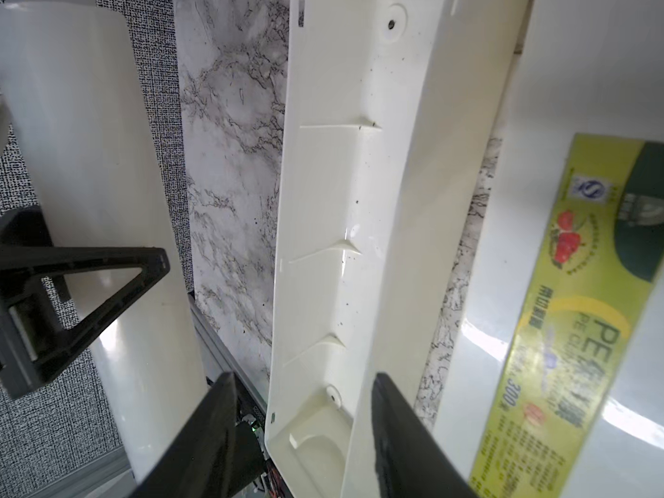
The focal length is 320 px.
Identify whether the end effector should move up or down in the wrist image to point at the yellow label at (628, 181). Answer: Up.
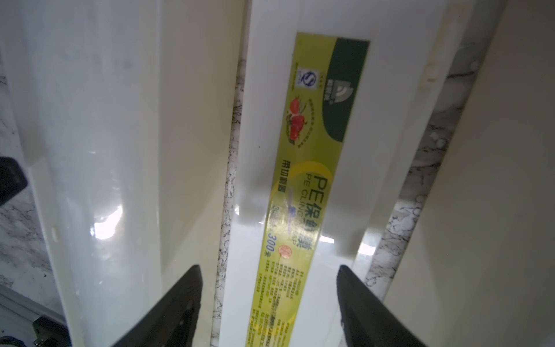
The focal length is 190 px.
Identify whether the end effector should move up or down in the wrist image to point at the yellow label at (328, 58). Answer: Up.
